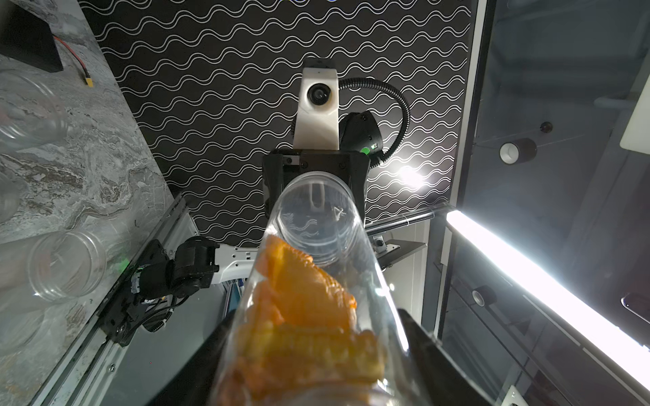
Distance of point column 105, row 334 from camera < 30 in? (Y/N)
Y

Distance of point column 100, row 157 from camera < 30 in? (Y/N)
Y

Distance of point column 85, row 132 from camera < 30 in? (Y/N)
Y

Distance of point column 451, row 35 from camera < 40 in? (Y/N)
Y

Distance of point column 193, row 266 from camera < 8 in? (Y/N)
N

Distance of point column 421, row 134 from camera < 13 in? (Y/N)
N

